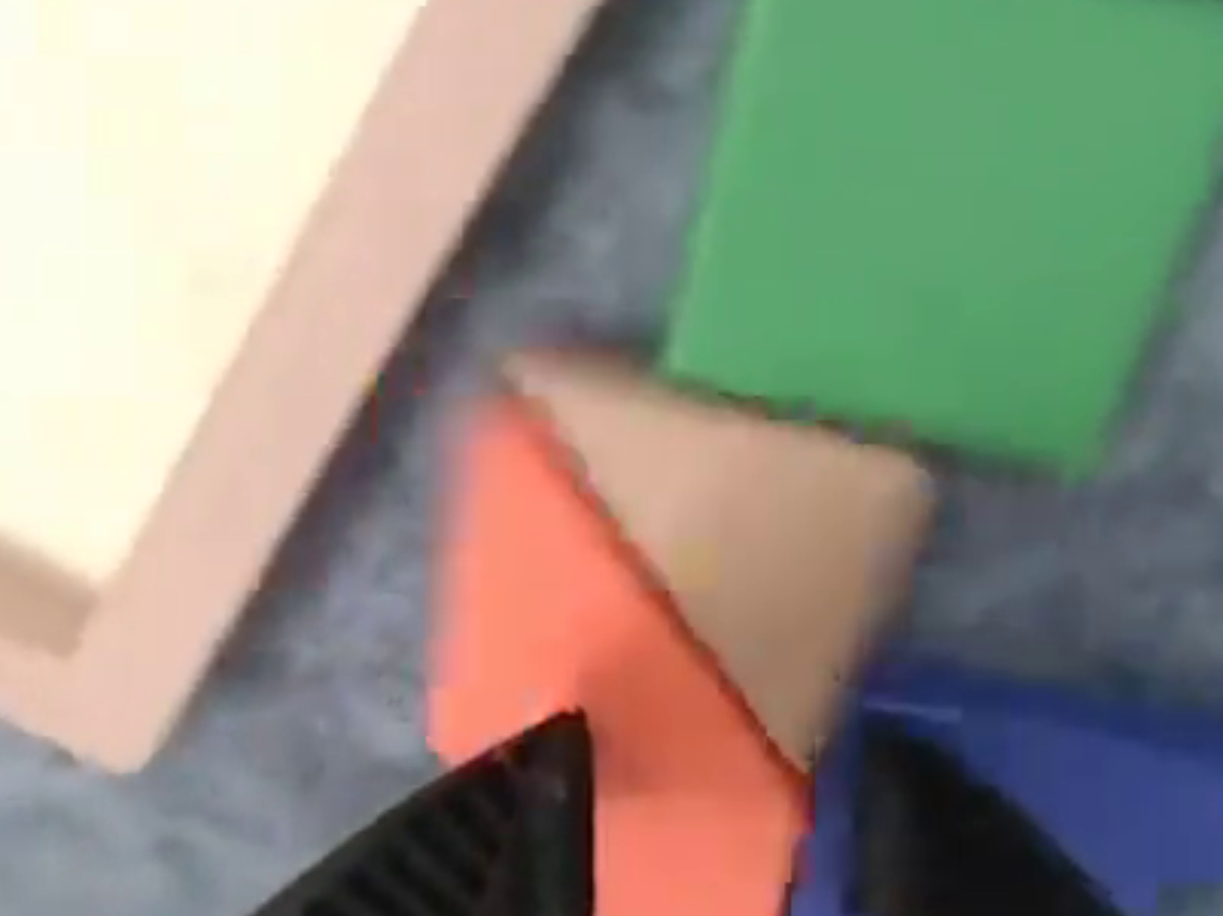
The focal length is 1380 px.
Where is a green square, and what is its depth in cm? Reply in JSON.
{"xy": [978, 132], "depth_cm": 9.6}
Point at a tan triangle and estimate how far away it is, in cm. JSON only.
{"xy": [780, 527], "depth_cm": 11.4}
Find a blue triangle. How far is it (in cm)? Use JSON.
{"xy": [1166, 798], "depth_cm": 12.4}
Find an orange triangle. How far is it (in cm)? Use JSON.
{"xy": [552, 616], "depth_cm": 12.1}
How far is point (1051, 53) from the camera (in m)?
0.09
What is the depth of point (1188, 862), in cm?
12.8
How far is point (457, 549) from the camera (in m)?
0.12
